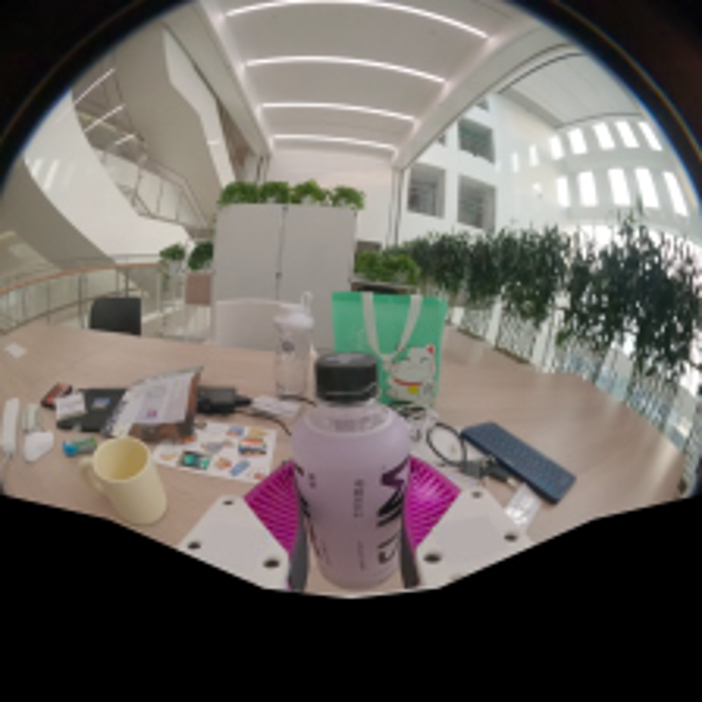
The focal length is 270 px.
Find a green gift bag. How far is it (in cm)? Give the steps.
Pixel: (399, 324)
Edge pixels: (334, 347), (440, 353)
Size in the image = √((440 − 334)² + (353 − 347)²) = 106 px
True size ≈ 24.7 cm
Distance from the camera = focal length × true size ÷ size in the image = 270 × 24.7 ÷ 106 = 62.9 cm
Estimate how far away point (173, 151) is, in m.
2.87
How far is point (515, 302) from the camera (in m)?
2.69
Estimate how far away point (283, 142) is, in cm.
593.9
